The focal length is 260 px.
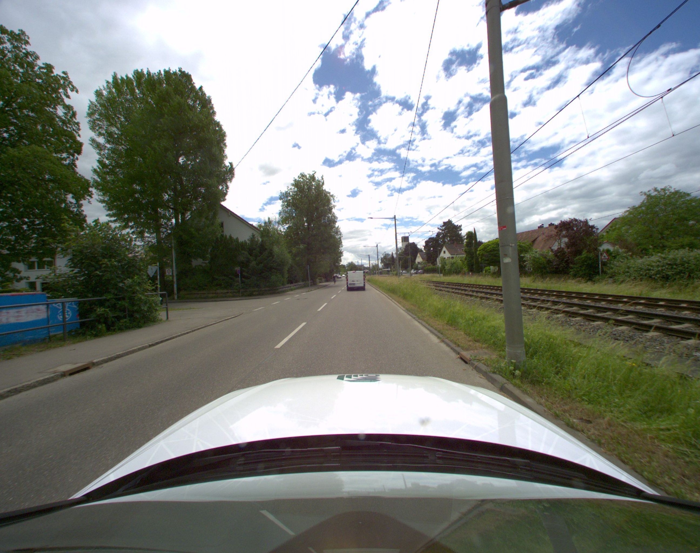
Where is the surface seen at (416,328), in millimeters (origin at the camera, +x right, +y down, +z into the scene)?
(1721, 1467, 7281)

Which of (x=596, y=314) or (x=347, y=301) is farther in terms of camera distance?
(x=347, y=301)

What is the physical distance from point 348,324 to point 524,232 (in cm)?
5778

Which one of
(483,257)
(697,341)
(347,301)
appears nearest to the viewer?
(697,341)

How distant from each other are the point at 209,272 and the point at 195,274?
86.9 inches

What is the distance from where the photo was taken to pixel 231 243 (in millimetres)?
25674

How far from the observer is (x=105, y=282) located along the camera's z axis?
860 centimetres

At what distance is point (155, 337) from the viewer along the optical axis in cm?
768

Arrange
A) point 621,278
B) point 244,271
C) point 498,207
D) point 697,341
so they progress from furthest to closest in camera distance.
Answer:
1. point 244,271
2. point 621,278
3. point 697,341
4. point 498,207

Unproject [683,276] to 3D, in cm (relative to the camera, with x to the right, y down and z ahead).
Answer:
(2057, 10, 1640)

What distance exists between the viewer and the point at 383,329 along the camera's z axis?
23.6 feet

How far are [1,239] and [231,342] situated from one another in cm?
2463

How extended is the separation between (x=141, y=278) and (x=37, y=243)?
74.8 feet

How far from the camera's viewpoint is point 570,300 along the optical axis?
11449 millimetres

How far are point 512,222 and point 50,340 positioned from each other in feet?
37.6

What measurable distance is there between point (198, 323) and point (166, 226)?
2197 centimetres

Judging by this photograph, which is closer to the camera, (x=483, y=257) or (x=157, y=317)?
(x=157, y=317)

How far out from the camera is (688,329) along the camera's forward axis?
5405 millimetres

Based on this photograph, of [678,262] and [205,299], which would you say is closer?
[678,262]

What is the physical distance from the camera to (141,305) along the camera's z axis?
938 centimetres

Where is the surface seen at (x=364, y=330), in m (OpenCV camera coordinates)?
(0.25, 1.48, 7.10)

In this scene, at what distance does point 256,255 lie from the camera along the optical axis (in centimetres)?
2684

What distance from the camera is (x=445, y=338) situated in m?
5.92
